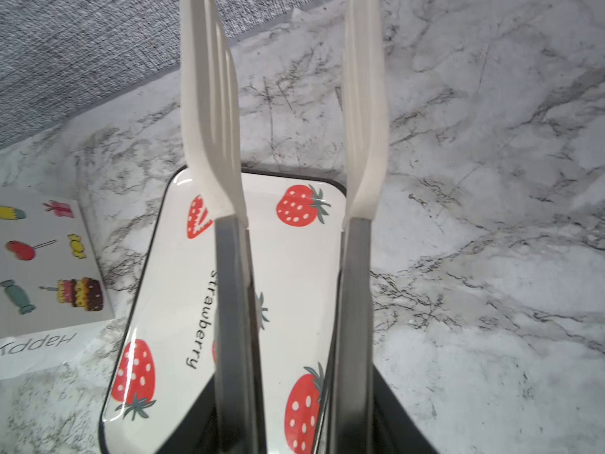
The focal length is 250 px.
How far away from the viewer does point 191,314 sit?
31.5 centimetres

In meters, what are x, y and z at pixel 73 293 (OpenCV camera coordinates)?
(-0.300, 0.080, 0.330)

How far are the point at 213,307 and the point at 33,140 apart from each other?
21.78 inches

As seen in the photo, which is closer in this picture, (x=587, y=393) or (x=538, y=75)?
(x=587, y=393)

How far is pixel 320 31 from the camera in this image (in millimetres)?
330

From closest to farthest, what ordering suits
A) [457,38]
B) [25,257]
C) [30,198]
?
[457,38], [25,257], [30,198]

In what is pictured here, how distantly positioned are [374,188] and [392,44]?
1.009 feet

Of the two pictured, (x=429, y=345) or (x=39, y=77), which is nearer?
(x=429, y=345)

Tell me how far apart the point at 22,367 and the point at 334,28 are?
0.559 meters

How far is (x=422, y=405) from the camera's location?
22.9 centimetres

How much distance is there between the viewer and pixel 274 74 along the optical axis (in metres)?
0.342

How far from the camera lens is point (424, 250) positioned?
0.817 feet

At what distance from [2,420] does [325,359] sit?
529 millimetres

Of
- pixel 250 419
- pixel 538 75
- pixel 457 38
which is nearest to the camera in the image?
pixel 250 419

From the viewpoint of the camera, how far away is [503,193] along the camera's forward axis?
0.235 metres

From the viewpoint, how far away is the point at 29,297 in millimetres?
288

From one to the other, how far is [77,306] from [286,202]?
11.77 inches

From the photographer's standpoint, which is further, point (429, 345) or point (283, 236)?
point (283, 236)

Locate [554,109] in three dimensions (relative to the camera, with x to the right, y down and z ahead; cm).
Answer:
(23.2, -10.1, 23.3)

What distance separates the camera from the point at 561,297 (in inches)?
8.32

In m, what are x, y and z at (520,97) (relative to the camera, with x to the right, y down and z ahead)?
(0.210, -0.117, 0.243)

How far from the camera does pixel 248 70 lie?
0.358 meters

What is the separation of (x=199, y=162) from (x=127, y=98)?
1.641 feet
